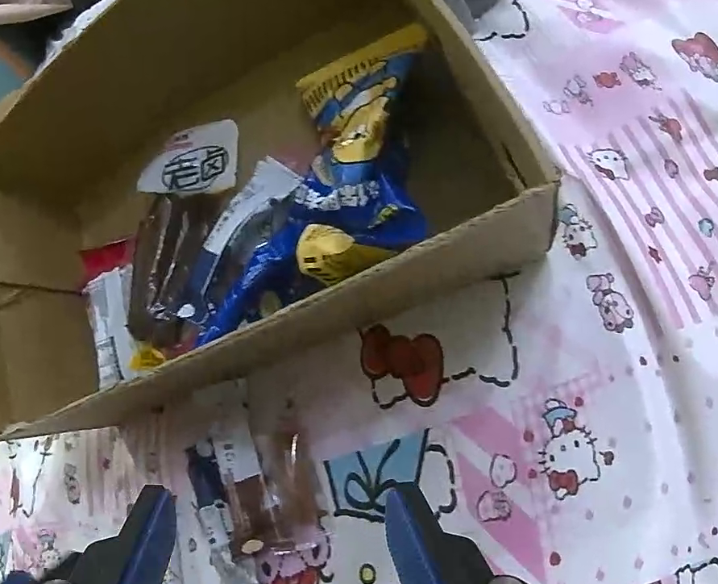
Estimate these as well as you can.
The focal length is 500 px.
please estimate depth for the point at <58, 439>
[centimeters] Roughly is fine.

The picture puts the point at <58, 439> at a depth of 30 cm.

nearer the camera? the point at <26, 249> or the point at <491, 333>

Between the point at <26, 249> and the point at <491, 333>, the one closer to the camera is the point at <491, 333>.

Seen from the camera, which is farther off, the point at <122, 189> or the point at <136, 349>?

Out of the point at <122, 189> and the point at <136, 349>, the one further from the camera is the point at <122, 189>.

